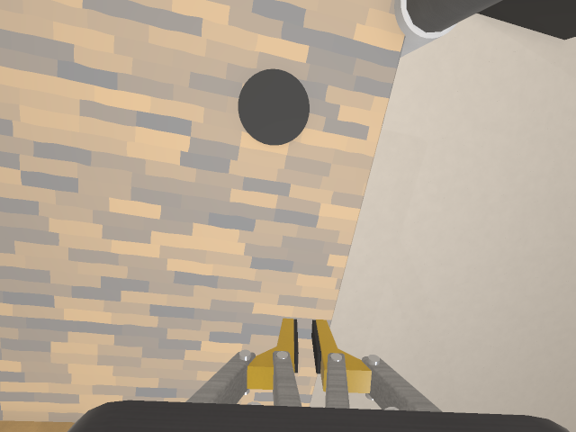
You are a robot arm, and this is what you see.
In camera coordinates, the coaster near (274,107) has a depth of 38.8cm.
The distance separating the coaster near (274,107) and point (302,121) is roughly 4.4cm.
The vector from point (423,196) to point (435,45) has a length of 70.1cm.
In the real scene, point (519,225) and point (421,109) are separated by 91.0cm, point to point.
